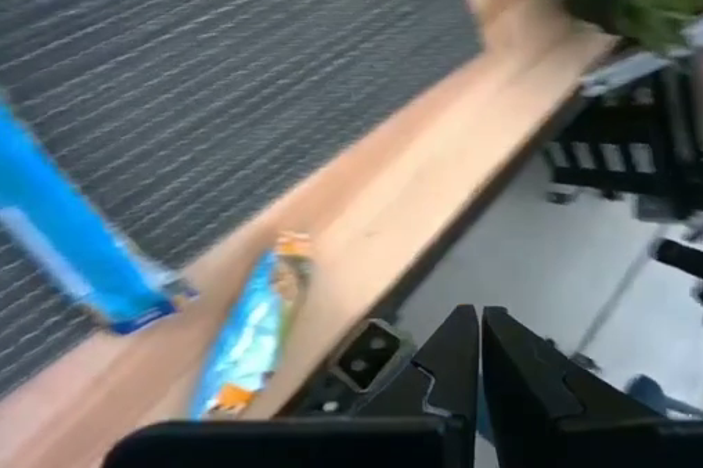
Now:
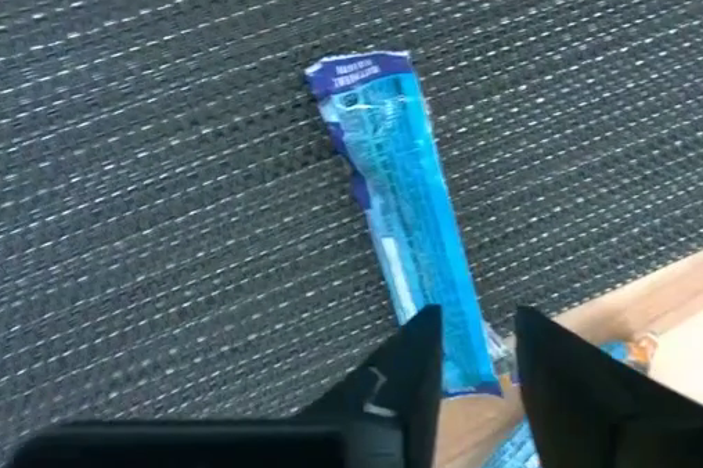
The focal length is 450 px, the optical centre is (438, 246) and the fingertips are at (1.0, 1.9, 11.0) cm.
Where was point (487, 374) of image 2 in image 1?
[155, 294]
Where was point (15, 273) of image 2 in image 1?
out of view
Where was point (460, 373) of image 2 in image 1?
[127, 301]
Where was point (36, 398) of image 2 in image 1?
out of view
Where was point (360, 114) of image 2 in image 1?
out of view
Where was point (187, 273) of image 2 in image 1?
out of view
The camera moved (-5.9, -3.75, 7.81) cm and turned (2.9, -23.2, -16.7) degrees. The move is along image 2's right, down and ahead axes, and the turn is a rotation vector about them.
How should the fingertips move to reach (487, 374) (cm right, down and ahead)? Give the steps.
Match in image 1: (155, 294)
Lens distortion: small
Without the rotation = (155, 294) rotated by (-2.9, 23.2, 16.7) degrees = (360, 261)
Disparity in x = 360 - 487 = -127 px
Pixels from centre = 360 - 438 = -78 px
Depth = (focal length · move right - pixels from centre · move ahead) / disparity = (450 · (-5.9) - (-78) · 7.81) / (-127) = (-2655 - (-609.18)) / (-127) = -2045.82 / (-127) = 16.1 cm
Right of the camera = (x - centre x) · depth / focal length = (487 - 438) · 16.1 / 450 = 1.8 cm
Down from the camera = (y - centre y) · depth / focal length = (374 - 246) · 16.1 / 450 = 4.6 cm
From the fingertips = (right, down, depth) - fingertips = (1.8, 4.6, 16.1) - (1.0, 1.9, 11.0) = (0.8, 2.7, 5.1) cm
Would the fingertips close on that exact spot? no
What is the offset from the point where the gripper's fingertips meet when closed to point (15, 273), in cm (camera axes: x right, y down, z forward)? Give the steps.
Match in image 1: out of view, so can't triangulate
Depth ≈ 13.7 cm
Right of the camera = (x - centre x) · depth / focal length = (15 - 438) · 13.7 / 450 = -12.9 cm
Down from the camera = (y - centre y) · depth / focal length = (273 - 246) · 13.7 / 450 = 0.8 cm
From the fingertips = (right, down, depth) - fingertips = (-12.9, 0.8, 13.7) - (1.0, 1.9, 11.0) = (-13.9, -1.1, 2.7) cm
Would the fingertips close on that exact spot? no
